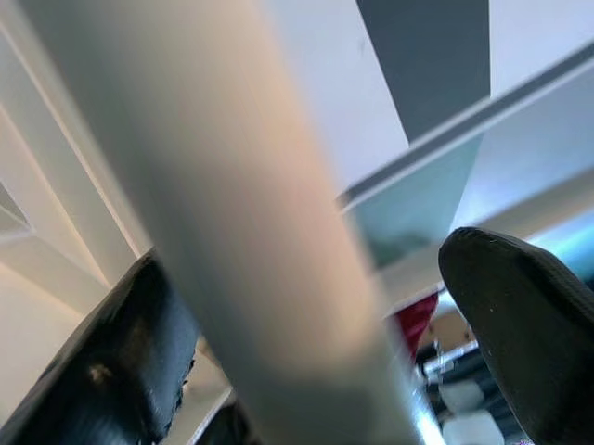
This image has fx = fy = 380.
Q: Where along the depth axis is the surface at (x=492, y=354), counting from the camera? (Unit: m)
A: 0.080 m
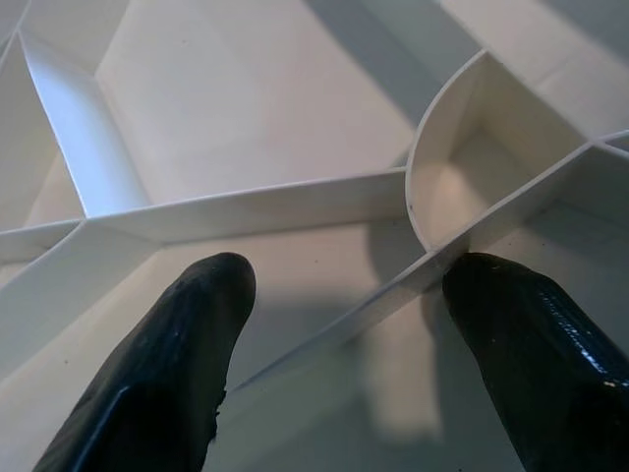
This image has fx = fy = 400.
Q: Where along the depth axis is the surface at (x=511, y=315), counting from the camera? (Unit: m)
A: 0.073 m
